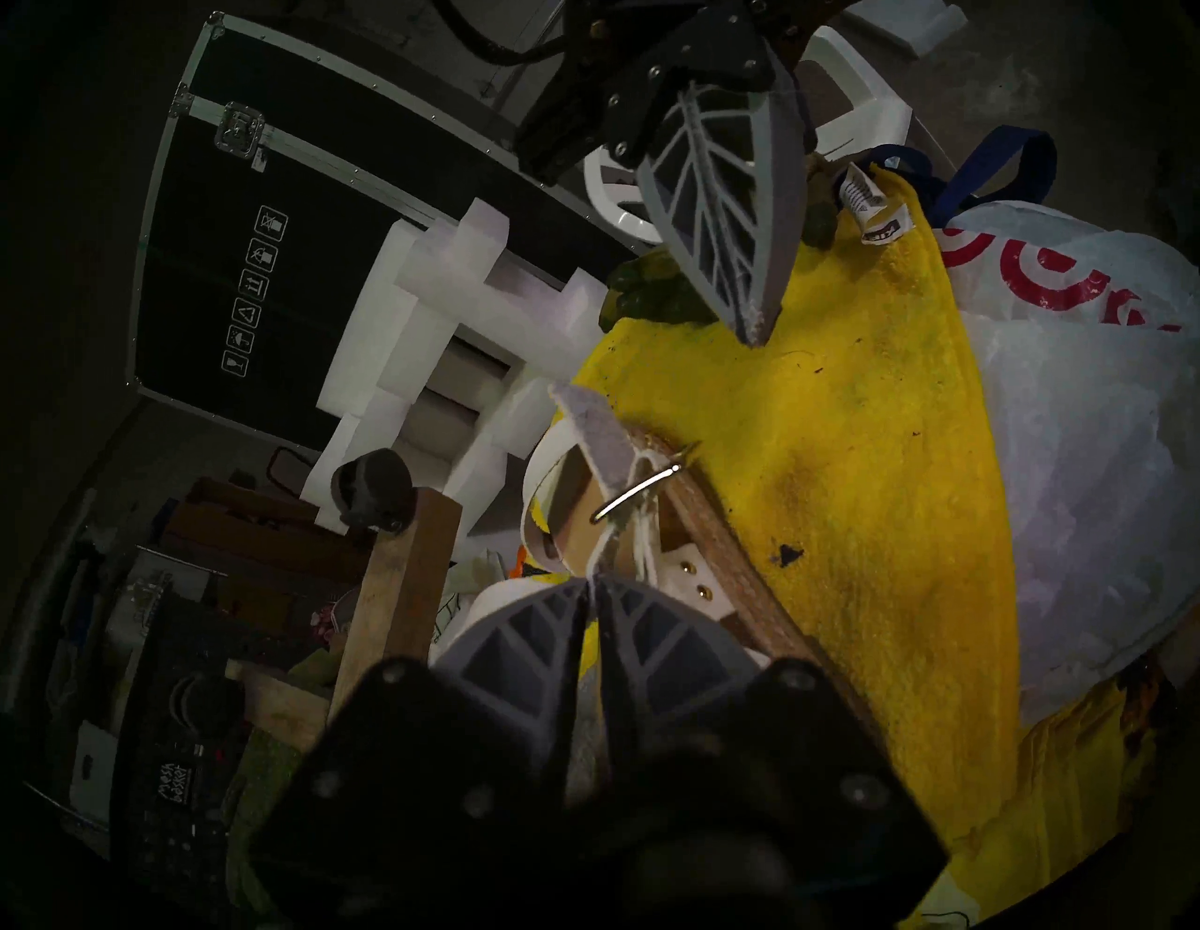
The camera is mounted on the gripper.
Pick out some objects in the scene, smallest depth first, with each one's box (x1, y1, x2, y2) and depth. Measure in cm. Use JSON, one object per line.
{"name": "yellow cloth", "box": [576, 172, 1019, 841], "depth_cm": 14.9}
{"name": "green glove", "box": [599, 246, 717, 333], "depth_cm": 25.7}
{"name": "wooden block", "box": [225, 660, 330, 752], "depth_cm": 26.7}
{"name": "wooden block", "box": [330, 488, 462, 716], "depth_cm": 27.6}
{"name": "white plastic chair", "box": [584, 26, 912, 244], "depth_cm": 78.4}
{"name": "white foam block", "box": [445, 198, 509, 282], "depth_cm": 78.8}
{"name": "white foam block", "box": [376, 295, 457, 403], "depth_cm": 84.0}
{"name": "white foam block", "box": [481, 365, 556, 459], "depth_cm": 96.6}
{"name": "white foam block", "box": [300, 415, 360, 509], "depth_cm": 98.4}
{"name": "white foam block", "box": [317, 220, 420, 417], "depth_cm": 99.3}
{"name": "white foam block", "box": [442, 435, 507, 540], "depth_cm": 106.9}

